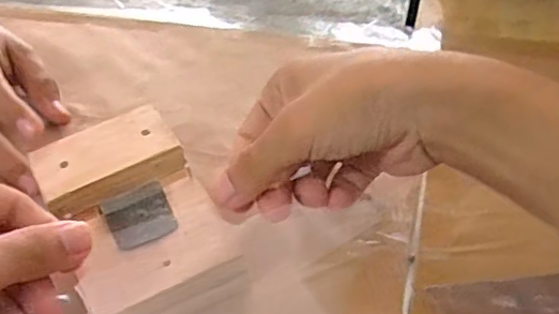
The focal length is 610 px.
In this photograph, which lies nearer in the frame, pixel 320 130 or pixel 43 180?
pixel 320 130

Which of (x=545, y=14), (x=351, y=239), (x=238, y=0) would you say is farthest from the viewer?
(x=238, y=0)

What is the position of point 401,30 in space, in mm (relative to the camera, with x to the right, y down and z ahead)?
(100, -104, 496)

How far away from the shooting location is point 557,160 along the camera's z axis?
24.8cm

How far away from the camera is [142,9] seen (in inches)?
21.61

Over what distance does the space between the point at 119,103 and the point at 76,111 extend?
0.100 ft

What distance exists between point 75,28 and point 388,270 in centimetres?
34.9

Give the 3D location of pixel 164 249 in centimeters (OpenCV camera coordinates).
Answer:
(-5.8, 4.6, 30.4)

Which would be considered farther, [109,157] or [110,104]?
[110,104]

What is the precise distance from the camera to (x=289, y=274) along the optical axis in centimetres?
32.4

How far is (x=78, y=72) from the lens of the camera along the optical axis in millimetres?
464

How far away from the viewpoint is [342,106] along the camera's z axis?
0.887 feet

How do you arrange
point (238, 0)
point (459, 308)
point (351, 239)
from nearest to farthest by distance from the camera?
point (459, 308) → point (351, 239) → point (238, 0)

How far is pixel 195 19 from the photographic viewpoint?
53.0 cm

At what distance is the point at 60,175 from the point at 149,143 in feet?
0.17

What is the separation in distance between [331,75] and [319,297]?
11.7 centimetres

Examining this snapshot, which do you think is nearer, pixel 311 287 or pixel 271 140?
pixel 271 140

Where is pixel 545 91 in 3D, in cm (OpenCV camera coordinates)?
(10.5, -2.6, 23.9)

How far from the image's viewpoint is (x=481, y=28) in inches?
19.69

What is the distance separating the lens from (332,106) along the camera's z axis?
0.27 m

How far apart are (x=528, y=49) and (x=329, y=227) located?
0.24 m

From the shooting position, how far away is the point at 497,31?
1.622 ft

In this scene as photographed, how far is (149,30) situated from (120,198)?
0.23m
